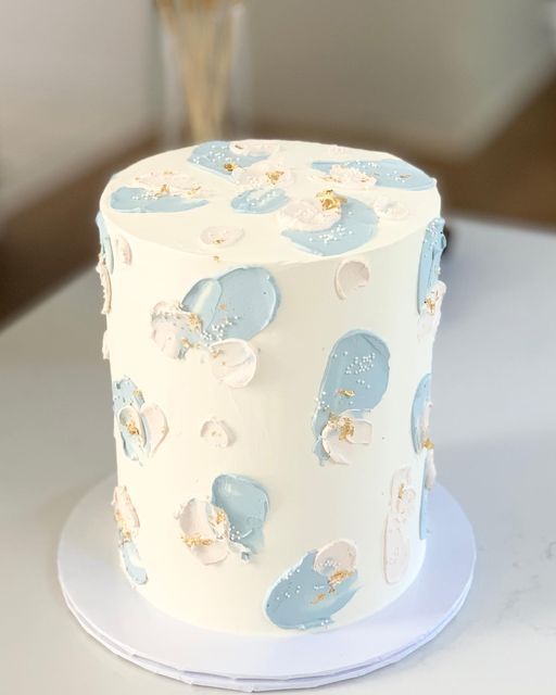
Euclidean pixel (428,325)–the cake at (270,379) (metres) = 0.089
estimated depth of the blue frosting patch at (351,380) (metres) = 0.760
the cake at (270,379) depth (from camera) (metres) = 0.748
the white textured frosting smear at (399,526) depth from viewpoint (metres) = 0.814
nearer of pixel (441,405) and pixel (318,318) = pixel (318,318)
